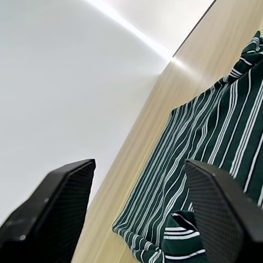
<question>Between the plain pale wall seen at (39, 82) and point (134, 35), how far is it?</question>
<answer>50.7 centimeters</answer>
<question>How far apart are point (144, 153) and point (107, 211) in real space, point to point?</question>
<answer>20.1 centimeters</answer>
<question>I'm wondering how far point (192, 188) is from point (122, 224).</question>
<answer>30.4 centimeters</answer>
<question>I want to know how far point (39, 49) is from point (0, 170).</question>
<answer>47.7 centimeters</answer>
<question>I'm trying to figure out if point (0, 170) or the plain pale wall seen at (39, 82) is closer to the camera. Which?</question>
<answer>Point (0, 170)</answer>
